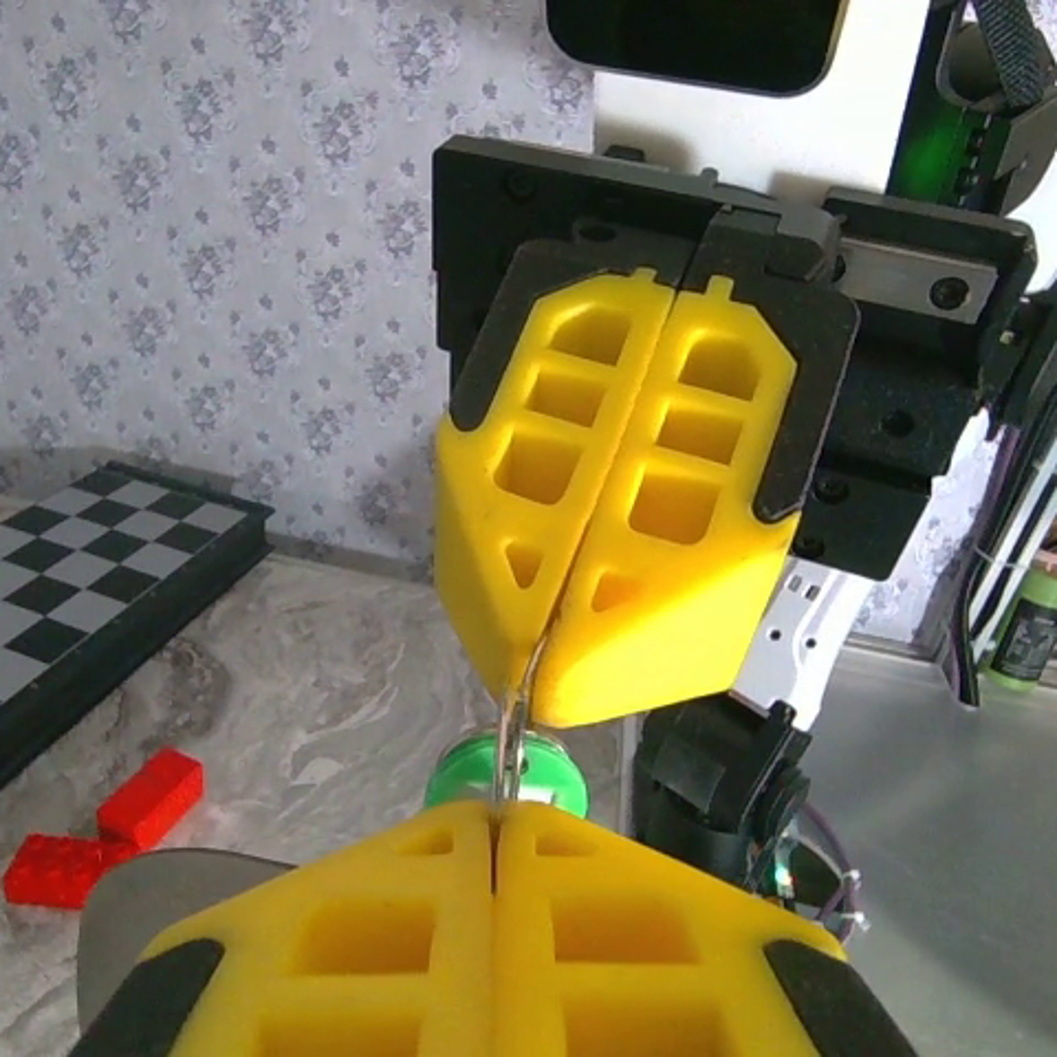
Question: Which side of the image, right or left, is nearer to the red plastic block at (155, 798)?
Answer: left

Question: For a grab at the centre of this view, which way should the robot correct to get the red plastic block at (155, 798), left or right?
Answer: left

